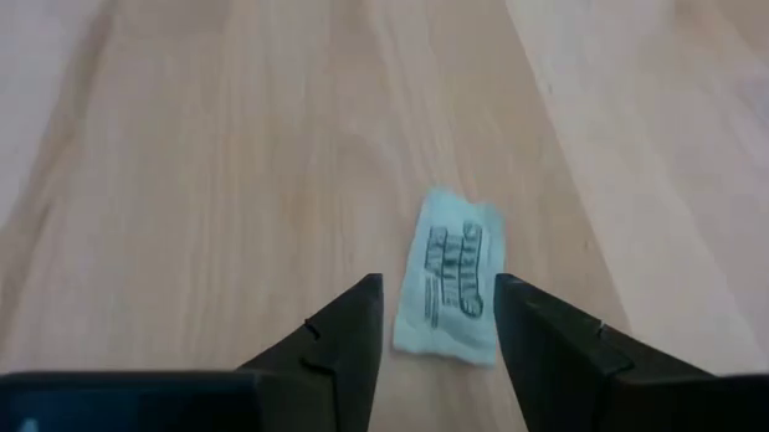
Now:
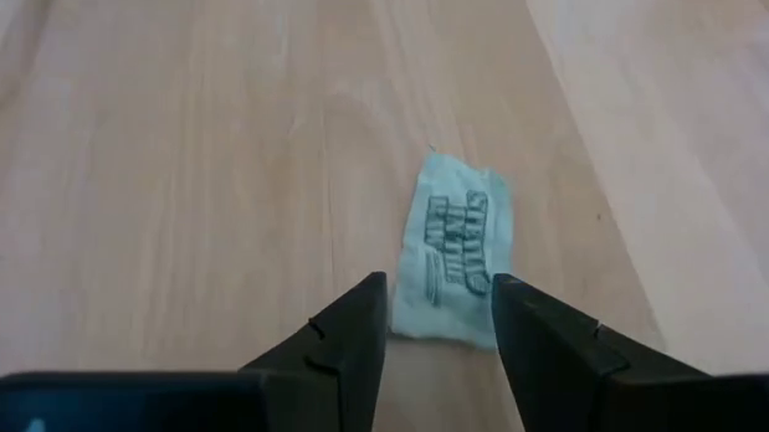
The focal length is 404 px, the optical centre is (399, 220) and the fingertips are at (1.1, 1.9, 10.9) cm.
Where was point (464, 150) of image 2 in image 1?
[462, 186]
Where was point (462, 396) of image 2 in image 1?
[456, 409]
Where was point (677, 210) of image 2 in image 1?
[656, 236]
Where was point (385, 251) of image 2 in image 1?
[390, 276]
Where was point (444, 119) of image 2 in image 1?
[444, 156]
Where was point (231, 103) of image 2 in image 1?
[255, 144]
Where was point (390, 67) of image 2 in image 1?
[397, 108]
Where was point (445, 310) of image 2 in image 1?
[441, 329]
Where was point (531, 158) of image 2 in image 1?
[522, 190]
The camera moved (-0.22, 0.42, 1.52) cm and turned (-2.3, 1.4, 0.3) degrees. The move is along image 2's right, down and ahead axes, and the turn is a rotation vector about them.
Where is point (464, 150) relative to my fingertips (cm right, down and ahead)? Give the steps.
Same point in image 1: (462, 186)
Lens distortion: small
Corrected for the turn = (462, 186) rotated by (2.3, -1.4, -0.3) degrees = (452, 169)
Shift in y = 169 - 150 = 19 px
Pixels from centre = 169 - 220 = -51 px
Depth = (focal length × move down - pixels from centre × move ahead) / shift = (404 × 0.42 - (-51) × 1.52) / 19 = (169.68 - (-77.52)) / 19 = 247.2 / 19 = 13.0 cm
Right of the camera = (x - centre x) × depth / focal length = (464 - 399) × 13.0 / 404 = 2.1 cm
Down from the camera = (y - centre y) × depth / focal length = (150 - 220) × 13.0 / 404 = -2.3 cm
From the fingertips = (right, down, depth) - fingertips = (2.1, -2.3, 13.0) - (1.1, 1.9, 10.9) = (1.0, -4.2, 2.1) cm
Would closing now pinch that exact spot? no
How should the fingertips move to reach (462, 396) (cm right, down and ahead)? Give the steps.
Same point in image 1: (456, 409)
Lens distortion: small
Corrected for the turn = (456, 409) rotated by (2.3, -1.4, -0.3) degrees = (446, 389)
Shift in x = 446 - 462 = -16 px
Pixels from centre = 446 - 399 = 47 px
Depth = (focal length × move right - pixels from centre × move ahead) / shift = (404 × (-0.22) - 47 × 1.52) / (-16) = (-88.88 - 71.44) / (-16) = -160.32 / (-16) = 10.0 cm
Right of the camera = (x - centre x) × depth / focal length = (462 - 399) × 10.0 / 404 = 1.6 cm
Down from the camera = (y - centre y) × depth / focal length = (396 - 220) × 10.0 / 404 = 4.4 cm
From the fingertips = (right, down, depth) - fingertips = (1.6, 4.4, 10.0) - (1.1, 1.9, 10.9) = (0.5, 2.5, -0.9) cm
Would closing now pinch that exact spot? no
